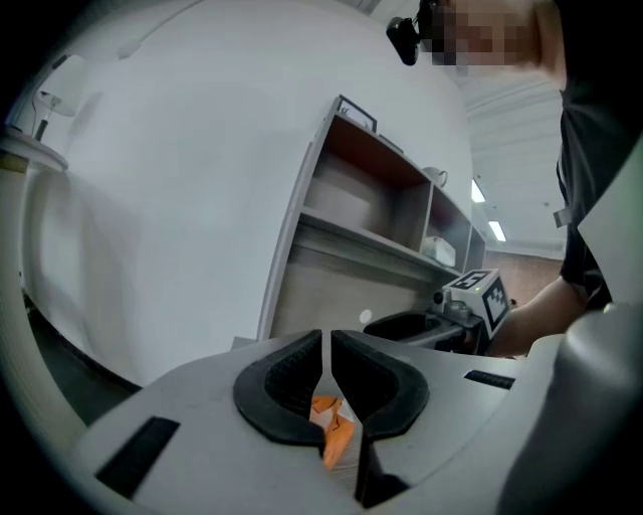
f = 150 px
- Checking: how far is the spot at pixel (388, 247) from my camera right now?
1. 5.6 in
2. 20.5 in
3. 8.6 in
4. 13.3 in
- 4.
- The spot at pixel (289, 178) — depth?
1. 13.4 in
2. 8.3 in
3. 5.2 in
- 1.
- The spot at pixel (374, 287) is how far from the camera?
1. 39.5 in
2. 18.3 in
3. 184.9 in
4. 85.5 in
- 2.
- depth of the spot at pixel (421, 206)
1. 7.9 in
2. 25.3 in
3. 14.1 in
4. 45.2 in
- 3.
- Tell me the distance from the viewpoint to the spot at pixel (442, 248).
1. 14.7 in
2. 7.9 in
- 1.
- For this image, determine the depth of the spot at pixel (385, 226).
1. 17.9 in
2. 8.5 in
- 1.
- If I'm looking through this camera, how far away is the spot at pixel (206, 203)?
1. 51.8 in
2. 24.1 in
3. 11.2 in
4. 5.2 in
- 3.
